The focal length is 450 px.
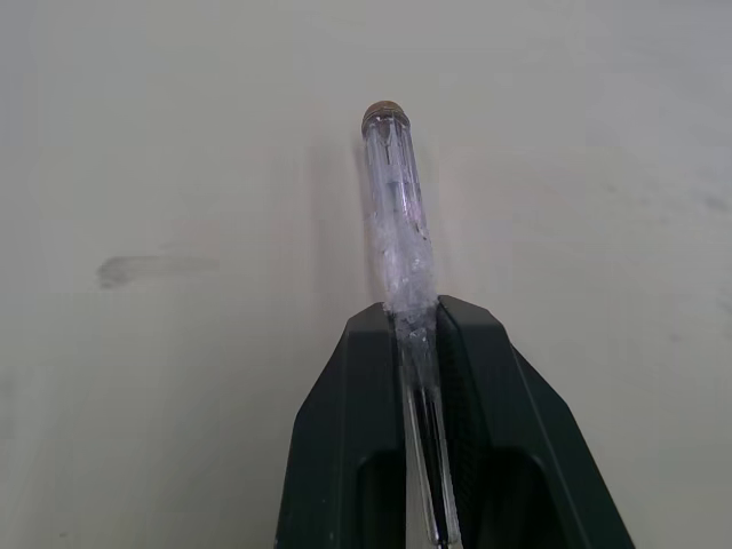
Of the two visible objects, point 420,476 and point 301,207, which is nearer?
point 420,476

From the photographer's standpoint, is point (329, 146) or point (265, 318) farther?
point (329, 146)

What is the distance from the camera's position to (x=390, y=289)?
0.095 meters

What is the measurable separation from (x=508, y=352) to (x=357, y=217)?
6.4 cm

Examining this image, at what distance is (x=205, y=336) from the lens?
103mm

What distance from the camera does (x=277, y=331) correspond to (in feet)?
0.343

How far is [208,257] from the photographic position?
112 millimetres

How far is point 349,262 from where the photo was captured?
11.4 centimetres

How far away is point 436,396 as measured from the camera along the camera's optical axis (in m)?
0.082

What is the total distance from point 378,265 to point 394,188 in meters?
0.020

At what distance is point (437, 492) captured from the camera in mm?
76

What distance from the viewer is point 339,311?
108 millimetres

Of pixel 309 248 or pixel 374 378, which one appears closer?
pixel 374 378

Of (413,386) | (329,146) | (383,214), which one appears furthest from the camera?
(329,146)

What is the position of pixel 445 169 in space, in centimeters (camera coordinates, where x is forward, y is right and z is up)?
(13.3, 2.3, 3.1)

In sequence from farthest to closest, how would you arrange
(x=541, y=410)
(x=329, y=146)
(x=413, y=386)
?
(x=329, y=146) > (x=413, y=386) > (x=541, y=410)

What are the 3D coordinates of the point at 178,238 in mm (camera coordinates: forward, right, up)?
(115, -49, 9)

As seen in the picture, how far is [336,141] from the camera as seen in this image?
138 mm

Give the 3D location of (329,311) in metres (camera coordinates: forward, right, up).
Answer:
(0.108, -0.009, -0.009)
